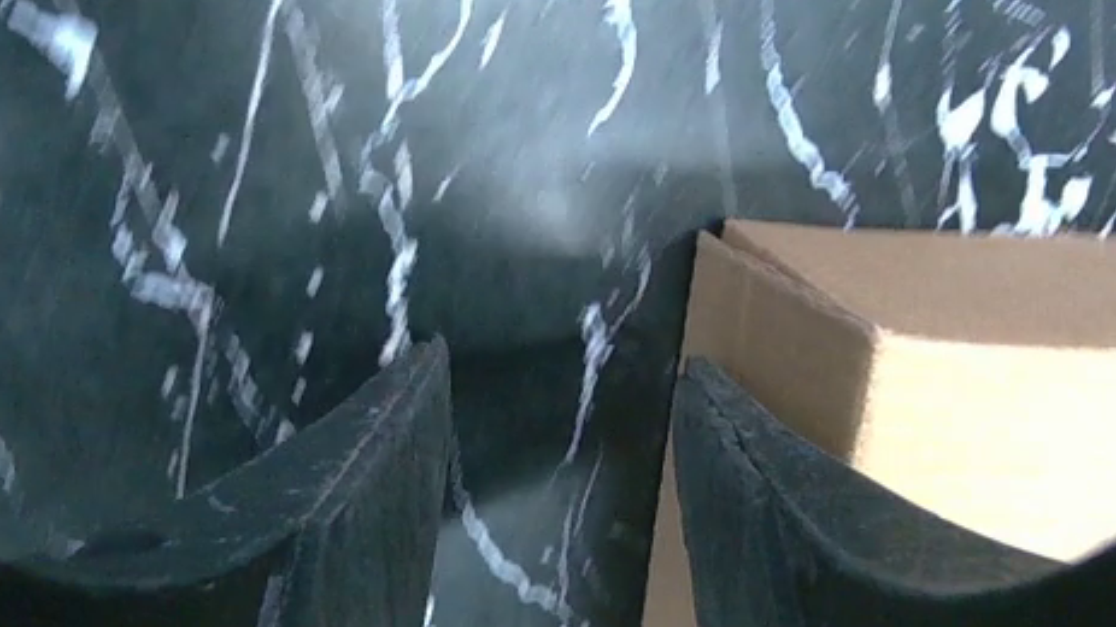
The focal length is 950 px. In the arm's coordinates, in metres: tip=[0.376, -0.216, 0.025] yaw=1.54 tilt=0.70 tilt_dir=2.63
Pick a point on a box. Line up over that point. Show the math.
Box: at (1064, 394)
Where the gripper would land: (539, 357)
Gap right in the picture ≈ 0.057 m
Gap up in the picture ≈ 0.006 m (as if seen from straight overhead; perspective puts the point's pixel below the landing spot)
Picture right, in the arm's axes = (cos(yaw), sin(yaw)) = (cos(1.54), sin(1.54)) = (0.031, 1.000)
Picture up, in the arm's axes = (-sin(yaw), cos(yaw)) = (-1.000, 0.031)
Move = gap right × picture right + gap up × picture up = 0.057 × (0.031, 1.000) + 0.006 × (-1.000, 0.031) = (-0.004, 0.057) m
Target = tip + move = (0.376, -0.216) + (-0.004, 0.057) = (0.372, -0.159) m
Distance to move = √((-0.004)² + 0.057²) = 0.057 m
Lined up before the move (within 0.02 m)? 0.057 ≥ 0.02, so no
